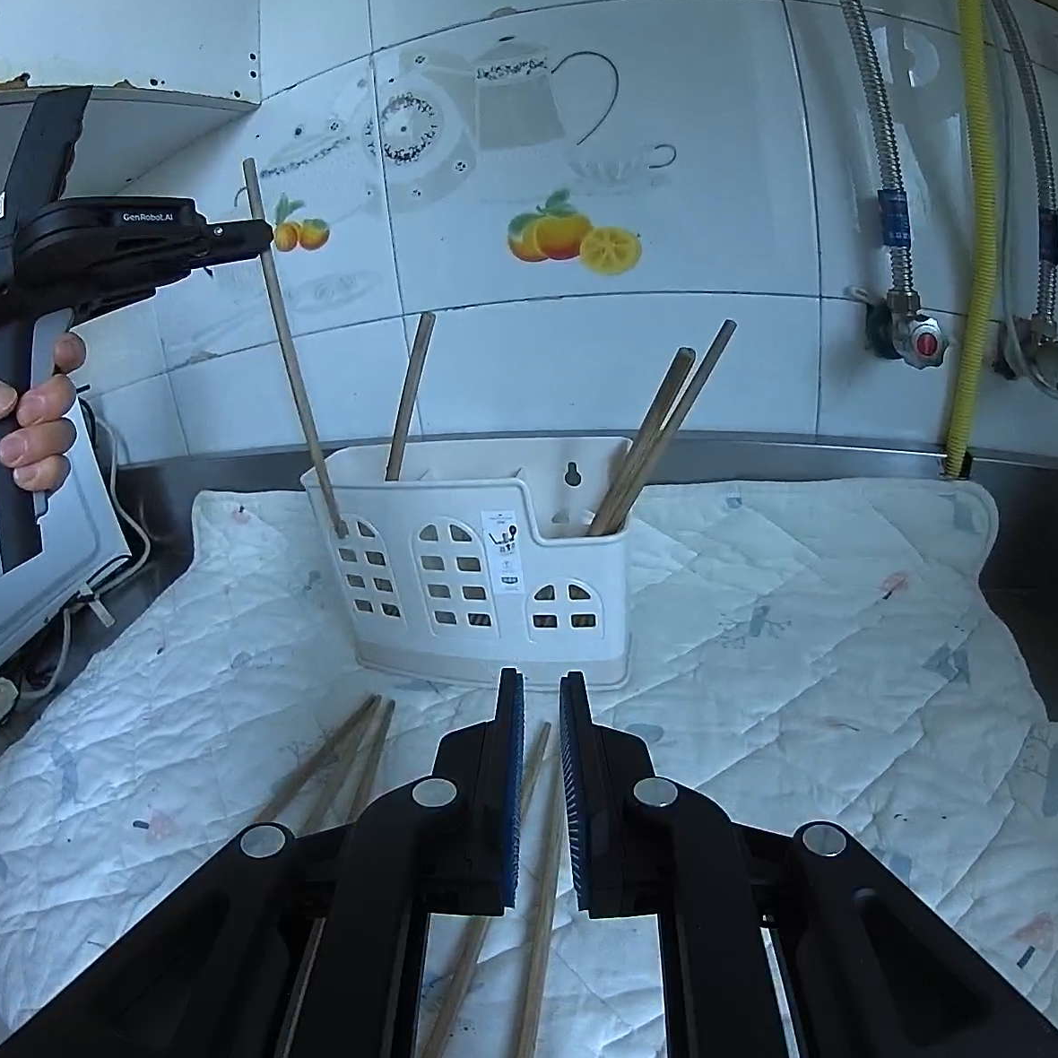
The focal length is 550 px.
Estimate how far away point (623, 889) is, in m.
0.064
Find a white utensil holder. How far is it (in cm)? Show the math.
Position in the image: (453, 596)
Edges: (466, 440), (466, 681)
Size in the image = 681 - 440 = 241 px
True size ≈ 15.4 cm
Depth = focal length · true size / size in the image = 550 · 15.4 / 241 = 35.1 cm
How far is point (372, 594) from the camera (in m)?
0.343
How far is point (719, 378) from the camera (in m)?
0.386
